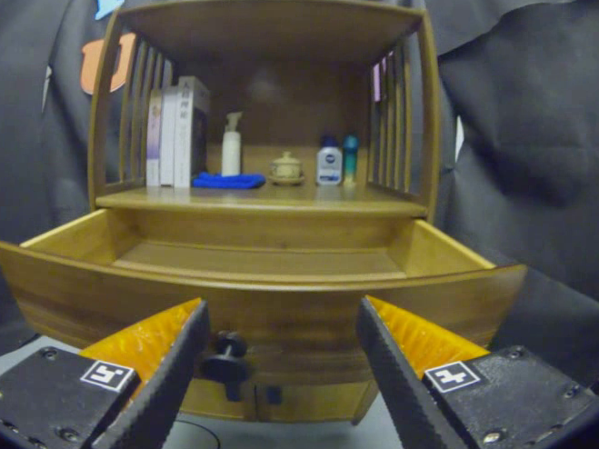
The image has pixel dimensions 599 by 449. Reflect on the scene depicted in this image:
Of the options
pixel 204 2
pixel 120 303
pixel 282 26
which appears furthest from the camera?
pixel 282 26

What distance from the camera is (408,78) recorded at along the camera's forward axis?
0.444 metres

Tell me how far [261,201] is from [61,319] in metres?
0.352

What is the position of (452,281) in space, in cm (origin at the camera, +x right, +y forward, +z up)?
(11.4, 19.6, -5.2)

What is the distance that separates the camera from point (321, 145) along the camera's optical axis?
2.324 feet

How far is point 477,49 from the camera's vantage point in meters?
0.659

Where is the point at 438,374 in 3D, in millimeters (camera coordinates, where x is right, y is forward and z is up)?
(44, 73, -56)

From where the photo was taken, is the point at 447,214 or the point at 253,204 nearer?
the point at 253,204

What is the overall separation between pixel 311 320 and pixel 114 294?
0.488 ft

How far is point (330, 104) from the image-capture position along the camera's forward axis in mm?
693

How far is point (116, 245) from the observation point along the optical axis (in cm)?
42.5

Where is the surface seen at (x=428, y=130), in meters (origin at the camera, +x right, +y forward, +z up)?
(0.197, 0.388, 0.156)

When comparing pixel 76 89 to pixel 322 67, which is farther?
pixel 76 89

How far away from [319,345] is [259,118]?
2.146 feet

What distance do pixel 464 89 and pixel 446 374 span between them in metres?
1.077

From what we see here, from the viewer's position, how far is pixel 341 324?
7.81 inches

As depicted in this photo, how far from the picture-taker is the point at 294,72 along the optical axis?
0.667 meters

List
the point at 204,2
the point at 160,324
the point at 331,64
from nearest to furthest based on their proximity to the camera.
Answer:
the point at 160,324 < the point at 204,2 < the point at 331,64

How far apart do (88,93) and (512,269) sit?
1.366 meters

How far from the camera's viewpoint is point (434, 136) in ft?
1.236

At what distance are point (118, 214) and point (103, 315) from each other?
0.301 m

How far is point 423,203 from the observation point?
0.429 metres

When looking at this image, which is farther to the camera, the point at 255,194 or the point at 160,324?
the point at 255,194
